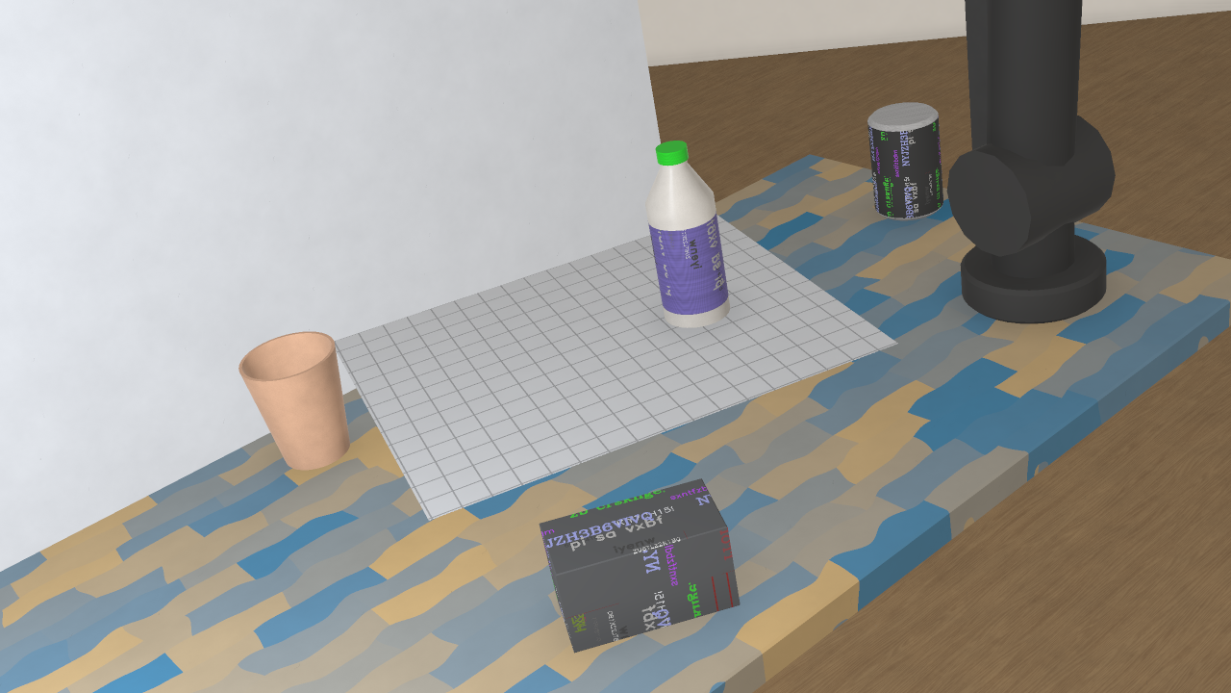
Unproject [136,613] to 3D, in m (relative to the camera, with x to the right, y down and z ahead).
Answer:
(-0.388, 0.216, 1.141)

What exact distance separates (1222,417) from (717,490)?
1.528m

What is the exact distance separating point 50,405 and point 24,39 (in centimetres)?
39.1

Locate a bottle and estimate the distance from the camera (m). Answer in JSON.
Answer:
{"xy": [686, 242], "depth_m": 1.353}

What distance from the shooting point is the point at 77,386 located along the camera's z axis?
1.544m

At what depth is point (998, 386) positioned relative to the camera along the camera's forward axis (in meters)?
1.216

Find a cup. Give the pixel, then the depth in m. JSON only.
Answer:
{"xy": [300, 397], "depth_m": 1.242}

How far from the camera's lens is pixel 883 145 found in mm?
1492

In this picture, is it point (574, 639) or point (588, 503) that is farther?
point (588, 503)

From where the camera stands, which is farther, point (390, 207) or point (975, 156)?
point (390, 207)

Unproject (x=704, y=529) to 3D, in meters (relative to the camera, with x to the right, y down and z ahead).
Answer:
(0.062, 0.129, 0.991)

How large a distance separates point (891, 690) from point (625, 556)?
42.73 inches

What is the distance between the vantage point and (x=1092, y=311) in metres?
1.298

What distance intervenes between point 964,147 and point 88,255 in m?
2.497

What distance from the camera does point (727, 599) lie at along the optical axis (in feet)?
3.342

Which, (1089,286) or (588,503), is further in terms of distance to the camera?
(1089,286)

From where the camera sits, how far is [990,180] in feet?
4.123

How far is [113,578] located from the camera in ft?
3.902

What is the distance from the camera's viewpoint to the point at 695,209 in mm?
1340
